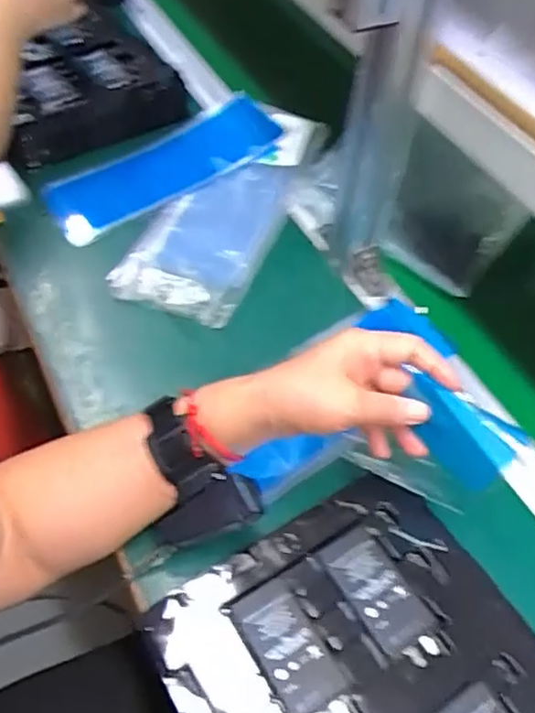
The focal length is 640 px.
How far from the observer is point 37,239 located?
66.6 cm

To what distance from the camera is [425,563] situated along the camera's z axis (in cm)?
45.6

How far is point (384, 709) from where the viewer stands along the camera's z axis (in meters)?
0.41

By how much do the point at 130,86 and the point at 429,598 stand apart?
61.0 centimetres

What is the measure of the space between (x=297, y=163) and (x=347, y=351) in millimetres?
367

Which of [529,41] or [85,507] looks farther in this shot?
[529,41]

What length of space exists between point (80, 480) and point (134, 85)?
1.604 feet

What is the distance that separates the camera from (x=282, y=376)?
416 millimetres

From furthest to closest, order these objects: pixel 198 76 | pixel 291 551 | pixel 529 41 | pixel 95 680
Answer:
pixel 198 76 → pixel 95 680 → pixel 529 41 → pixel 291 551

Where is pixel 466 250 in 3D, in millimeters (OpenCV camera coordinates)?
(205, -109, 661)

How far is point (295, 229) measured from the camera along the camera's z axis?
26.16 inches

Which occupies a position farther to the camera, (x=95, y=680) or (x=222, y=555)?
(x=95, y=680)

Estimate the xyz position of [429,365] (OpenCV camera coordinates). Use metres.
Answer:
(0.106, 0.006, 0.420)

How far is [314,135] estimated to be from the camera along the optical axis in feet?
2.38

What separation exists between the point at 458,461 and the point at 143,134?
1.709 feet

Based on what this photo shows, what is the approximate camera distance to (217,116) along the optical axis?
733 mm

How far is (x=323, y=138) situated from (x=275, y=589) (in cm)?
50.0

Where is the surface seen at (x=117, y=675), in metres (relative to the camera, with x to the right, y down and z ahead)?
(-0.136, 0.289, 0.584)

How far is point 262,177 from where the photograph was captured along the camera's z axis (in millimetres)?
701

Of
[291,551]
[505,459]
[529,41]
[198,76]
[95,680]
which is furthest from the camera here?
[198,76]

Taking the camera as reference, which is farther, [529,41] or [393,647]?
[529,41]

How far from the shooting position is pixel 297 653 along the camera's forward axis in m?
0.42

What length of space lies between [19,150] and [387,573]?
22.19 inches
